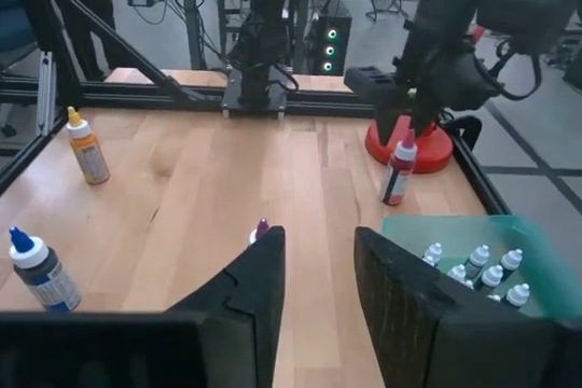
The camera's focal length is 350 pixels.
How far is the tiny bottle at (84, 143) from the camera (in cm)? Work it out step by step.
Actual size ≈ 11.6 cm
Edge pixels: (69, 107), (101, 182)
Size in the image = √((101 − 69)² + (182 − 107)²) = 82 px
Depth = focal length × actual size ÷ size in the image = 350 × 11.6 ÷ 82 = 49.5 cm
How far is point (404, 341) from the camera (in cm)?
7.1
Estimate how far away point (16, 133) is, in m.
2.095
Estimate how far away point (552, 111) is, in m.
2.593
